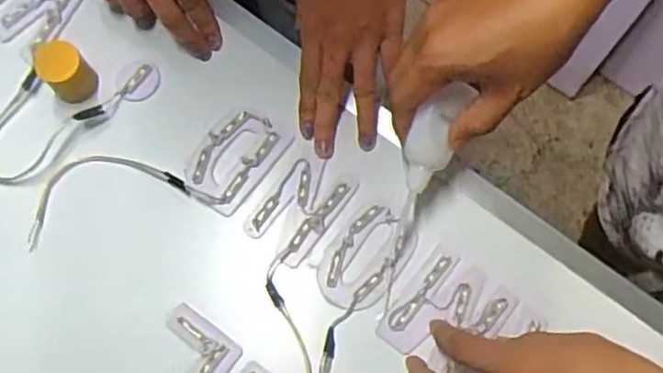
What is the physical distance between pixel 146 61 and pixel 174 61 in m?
0.02

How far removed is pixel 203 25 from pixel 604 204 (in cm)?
44.4

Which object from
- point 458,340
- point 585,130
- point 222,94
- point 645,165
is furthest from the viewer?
point 585,130

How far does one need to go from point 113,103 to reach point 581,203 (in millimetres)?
1025

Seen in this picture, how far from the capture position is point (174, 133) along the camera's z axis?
52.1 cm

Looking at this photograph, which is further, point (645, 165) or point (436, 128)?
point (645, 165)

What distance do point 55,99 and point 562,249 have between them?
403mm

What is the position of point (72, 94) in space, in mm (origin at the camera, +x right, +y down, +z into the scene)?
(-202, -72, 525)

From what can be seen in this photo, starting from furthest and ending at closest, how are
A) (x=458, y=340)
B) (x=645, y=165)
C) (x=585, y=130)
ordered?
(x=585, y=130)
(x=645, y=165)
(x=458, y=340)

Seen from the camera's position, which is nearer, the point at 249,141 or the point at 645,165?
the point at 249,141

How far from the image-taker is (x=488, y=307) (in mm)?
484

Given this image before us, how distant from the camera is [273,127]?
20.59 inches

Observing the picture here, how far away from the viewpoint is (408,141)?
0.46 meters

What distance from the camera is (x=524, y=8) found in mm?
384

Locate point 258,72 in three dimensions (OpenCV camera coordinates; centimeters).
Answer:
(-5.8, -9.2, 54.0)

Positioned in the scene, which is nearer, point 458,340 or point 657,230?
point 458,340

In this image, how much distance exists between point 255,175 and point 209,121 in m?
0.06

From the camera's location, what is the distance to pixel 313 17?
464 millimetres

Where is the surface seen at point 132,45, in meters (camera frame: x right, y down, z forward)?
(-0.159, -0.113, 0.539)

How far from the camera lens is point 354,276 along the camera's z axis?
1.617 ft

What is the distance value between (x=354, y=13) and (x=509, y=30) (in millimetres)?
120

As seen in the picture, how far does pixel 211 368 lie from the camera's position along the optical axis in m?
0.47

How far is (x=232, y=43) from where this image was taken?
54.2 cm
